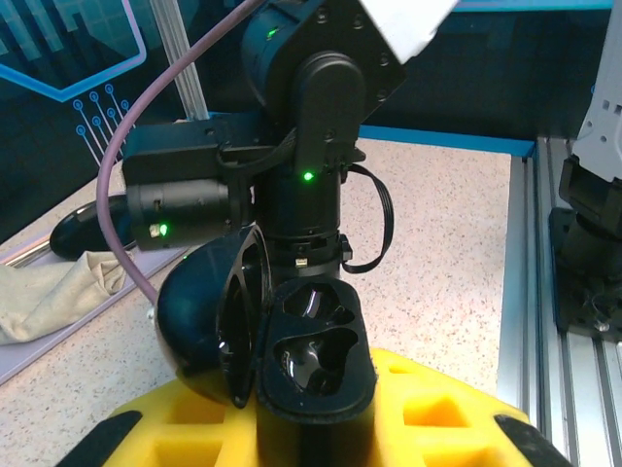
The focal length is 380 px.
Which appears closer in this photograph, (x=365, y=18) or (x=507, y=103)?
(x=365, y=18)

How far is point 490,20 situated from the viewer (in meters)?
0.580

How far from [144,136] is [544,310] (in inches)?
16.29

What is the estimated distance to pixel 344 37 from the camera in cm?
16.8

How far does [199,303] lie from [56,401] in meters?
0.420

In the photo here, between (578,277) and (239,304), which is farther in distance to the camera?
(578,277)

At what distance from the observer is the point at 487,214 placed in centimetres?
51.8

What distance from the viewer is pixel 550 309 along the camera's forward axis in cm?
39.8

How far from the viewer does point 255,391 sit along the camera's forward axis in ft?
0.200

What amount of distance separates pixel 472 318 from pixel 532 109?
43.2 centimetres

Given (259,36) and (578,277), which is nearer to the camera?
(259,36)

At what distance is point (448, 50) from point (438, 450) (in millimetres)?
698

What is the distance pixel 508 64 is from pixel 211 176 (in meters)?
0.599

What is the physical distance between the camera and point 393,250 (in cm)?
48.5

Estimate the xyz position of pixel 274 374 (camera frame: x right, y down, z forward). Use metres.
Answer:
(-0.006, 0.023, 0.063)

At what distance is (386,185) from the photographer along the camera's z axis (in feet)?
1.950

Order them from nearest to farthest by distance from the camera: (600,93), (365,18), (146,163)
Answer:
(365,18) → (146,163) → (600,93)

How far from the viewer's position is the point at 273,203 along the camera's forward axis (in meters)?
0.226

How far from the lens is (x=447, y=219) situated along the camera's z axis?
0.520 m

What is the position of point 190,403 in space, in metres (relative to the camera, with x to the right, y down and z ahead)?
(-0.022, 0.030, 0.067)

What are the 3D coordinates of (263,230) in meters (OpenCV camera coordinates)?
(-0.029, -0.002, 0.237)

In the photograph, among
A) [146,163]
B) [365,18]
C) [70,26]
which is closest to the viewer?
[365,18]

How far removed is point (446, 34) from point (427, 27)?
20.41 inches
